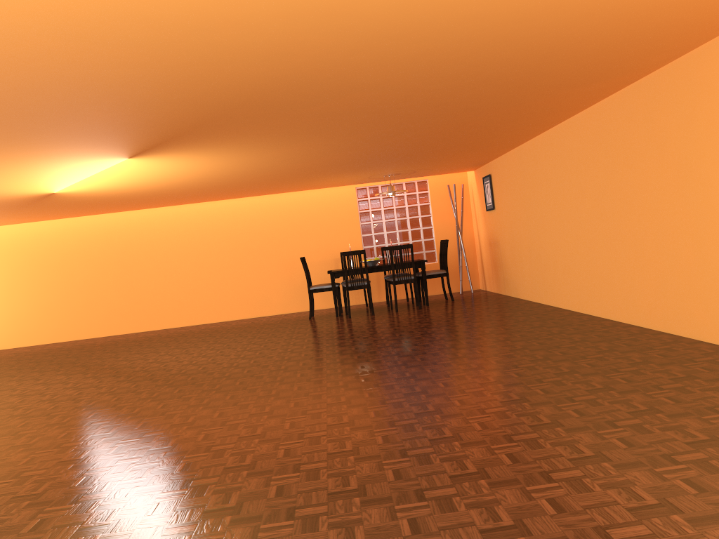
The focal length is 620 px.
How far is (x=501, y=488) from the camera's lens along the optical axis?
6.54 feet

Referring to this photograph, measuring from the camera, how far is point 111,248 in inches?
353

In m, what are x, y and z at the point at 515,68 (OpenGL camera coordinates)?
(0.88, 1.13, -3.49)

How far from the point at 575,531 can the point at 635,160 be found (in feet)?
11.0

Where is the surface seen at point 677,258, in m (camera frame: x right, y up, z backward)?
(2.03, 0.07, -3.97)

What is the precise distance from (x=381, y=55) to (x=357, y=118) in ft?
4.55

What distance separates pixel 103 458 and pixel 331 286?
5015 mm

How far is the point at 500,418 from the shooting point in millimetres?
2738

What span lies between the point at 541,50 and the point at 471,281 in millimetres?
6262

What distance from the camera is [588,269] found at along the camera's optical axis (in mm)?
5369

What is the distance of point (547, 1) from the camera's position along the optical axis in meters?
2.51

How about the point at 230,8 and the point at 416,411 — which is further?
the point at 416,411

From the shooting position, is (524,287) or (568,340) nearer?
(568,340)

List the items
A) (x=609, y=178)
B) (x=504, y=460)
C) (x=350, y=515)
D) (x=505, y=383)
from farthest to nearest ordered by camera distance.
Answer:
1. (x=609, y=178)
2. (x=505, y=383)
3. (x=504, y=460)
4. (x=350, y=515)

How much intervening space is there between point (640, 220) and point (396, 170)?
3726mm

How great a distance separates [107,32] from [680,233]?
342cm

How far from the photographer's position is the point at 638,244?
445 cm

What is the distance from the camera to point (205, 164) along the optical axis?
547cm

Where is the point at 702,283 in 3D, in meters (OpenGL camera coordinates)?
(2.06, -0.09, -3.75)

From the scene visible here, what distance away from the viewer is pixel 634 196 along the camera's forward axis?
4427 mm

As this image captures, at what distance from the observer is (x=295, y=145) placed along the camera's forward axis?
5078mm

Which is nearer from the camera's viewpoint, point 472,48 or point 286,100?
point 472,48

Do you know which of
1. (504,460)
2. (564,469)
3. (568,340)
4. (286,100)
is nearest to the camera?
(564,469)
